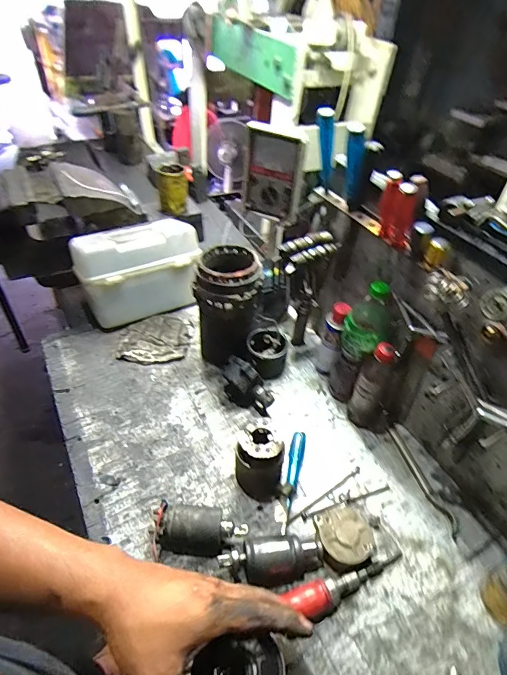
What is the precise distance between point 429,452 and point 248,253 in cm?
51.2

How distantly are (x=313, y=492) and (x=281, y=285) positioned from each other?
425mm

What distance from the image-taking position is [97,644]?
1187mm

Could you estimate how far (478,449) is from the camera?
641 millimetres

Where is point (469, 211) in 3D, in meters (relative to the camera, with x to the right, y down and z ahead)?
(0.276, -0.161, 0.512)

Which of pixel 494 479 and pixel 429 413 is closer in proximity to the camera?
pixel 494 479

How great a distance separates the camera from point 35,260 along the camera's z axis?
3.209ft

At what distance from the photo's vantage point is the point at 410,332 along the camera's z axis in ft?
2.15

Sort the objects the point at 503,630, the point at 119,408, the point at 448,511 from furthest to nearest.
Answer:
1. the point at 119,408
2. the point at 448,511
3. the point at 503,630

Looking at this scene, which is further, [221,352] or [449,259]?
[221,352]

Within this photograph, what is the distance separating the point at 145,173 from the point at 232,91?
1.994 feet

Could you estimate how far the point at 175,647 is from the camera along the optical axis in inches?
12.67

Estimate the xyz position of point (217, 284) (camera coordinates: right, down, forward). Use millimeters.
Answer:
(-66, -96, 726)

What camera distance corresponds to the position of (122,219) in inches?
39.63

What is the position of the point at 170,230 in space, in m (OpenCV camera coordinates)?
(-0.195, -0.250, 0.937)

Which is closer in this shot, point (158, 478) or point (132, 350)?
point (158, 478)

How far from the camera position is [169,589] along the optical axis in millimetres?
348

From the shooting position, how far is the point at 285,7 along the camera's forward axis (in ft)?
3.91

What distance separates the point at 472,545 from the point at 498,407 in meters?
0.25

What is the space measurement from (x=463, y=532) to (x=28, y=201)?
1.02 m

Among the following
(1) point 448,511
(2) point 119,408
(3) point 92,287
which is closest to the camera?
(1) point 448,511

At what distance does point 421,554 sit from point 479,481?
0.501ft

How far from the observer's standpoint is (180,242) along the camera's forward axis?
0.92 metres
